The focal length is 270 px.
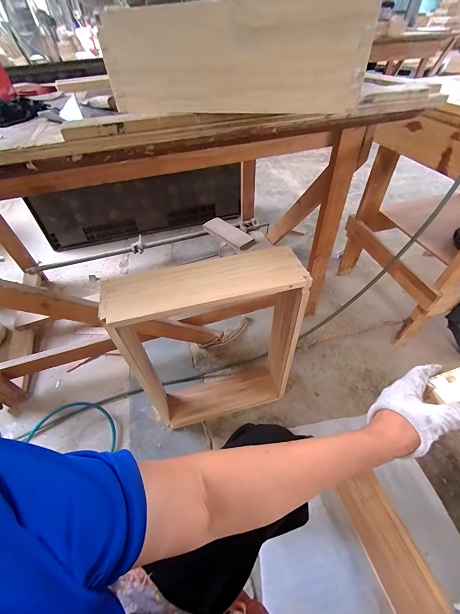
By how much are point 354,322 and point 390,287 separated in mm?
264

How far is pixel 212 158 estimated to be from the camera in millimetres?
625

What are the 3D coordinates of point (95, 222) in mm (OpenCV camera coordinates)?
(-703, -442, 1386)

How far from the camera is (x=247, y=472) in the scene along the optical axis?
11.78 inches

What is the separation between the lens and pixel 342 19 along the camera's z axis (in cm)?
32.2

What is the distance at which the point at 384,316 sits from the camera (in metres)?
1.13

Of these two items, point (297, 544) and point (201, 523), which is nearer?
point (201, 523)

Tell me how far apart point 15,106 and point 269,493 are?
768 mm

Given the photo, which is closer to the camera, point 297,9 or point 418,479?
point 297,9

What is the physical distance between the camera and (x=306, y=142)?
672 mm

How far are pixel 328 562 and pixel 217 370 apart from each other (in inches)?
22.70

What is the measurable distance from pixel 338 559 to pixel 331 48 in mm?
996

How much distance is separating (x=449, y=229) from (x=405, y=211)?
163 mm

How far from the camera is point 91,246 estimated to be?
1.53 meters

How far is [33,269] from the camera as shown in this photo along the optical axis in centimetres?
121.7

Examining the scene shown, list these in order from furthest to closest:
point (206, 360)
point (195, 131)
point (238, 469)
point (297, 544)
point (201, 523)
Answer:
point (206, 360)
point (297, 544)
point (195, 131)
point (238, 469)
point (201, 523)

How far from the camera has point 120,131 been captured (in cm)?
42.9

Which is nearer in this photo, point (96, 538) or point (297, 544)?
point (96, 538)

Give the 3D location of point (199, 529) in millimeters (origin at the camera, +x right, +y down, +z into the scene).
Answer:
(-31, 224, 268)

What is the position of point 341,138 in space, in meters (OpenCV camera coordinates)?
(0.276, -0.415, 0.658)

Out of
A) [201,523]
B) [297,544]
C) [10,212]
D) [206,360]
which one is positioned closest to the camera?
[201,523]

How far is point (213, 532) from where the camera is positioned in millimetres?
281

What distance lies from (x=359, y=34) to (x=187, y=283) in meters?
0.42
